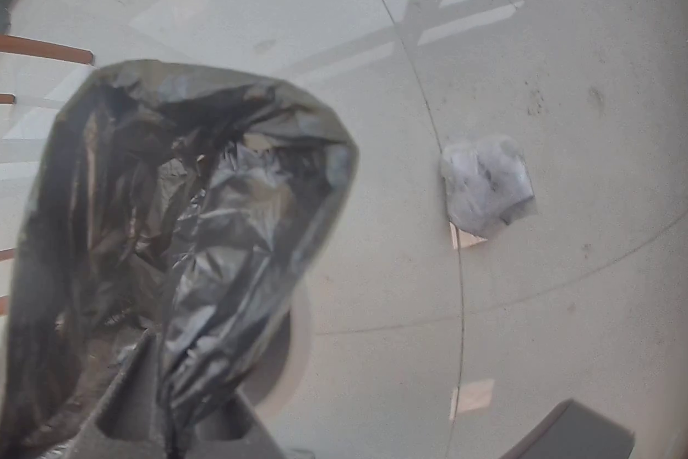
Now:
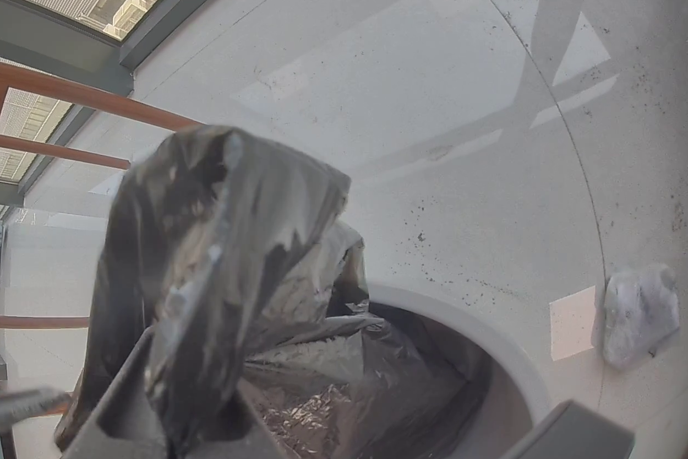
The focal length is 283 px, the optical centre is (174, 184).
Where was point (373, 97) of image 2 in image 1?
[211, 3]
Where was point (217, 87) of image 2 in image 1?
[82, 11]
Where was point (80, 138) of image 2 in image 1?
out of view
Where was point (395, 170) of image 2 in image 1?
[230, 65]
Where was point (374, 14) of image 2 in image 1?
out of view
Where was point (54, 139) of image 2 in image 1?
out of view
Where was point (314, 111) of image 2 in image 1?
[162, 21]
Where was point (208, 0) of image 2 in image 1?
out of view
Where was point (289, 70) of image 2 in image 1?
out of view
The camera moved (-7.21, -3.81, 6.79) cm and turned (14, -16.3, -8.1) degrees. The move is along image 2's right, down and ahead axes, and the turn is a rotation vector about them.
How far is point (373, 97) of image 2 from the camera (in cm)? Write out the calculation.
Same point in image 1: (211, 3)
Lens distortion: too large to triangulate
Estimated depth ≈ 32.5 cm
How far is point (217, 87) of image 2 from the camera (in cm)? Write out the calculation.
Same point in image 1: (82, 11)
Lens distortion: too large to triangulate
Estimated depth ≈ 55.0 cm
